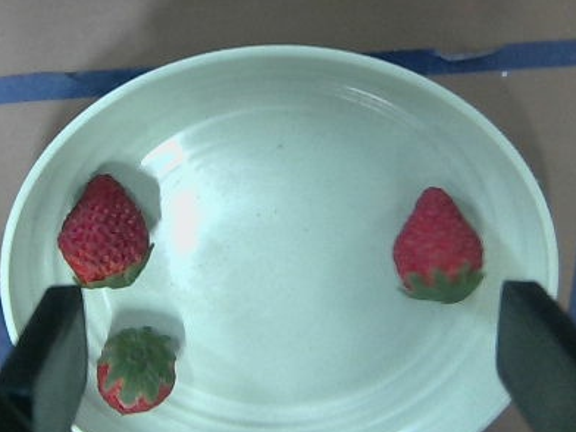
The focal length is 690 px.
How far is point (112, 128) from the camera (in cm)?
22.2
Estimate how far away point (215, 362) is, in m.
0.28
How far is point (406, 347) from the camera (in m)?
0.27
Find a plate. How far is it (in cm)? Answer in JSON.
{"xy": [276, 165], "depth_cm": 24.0}
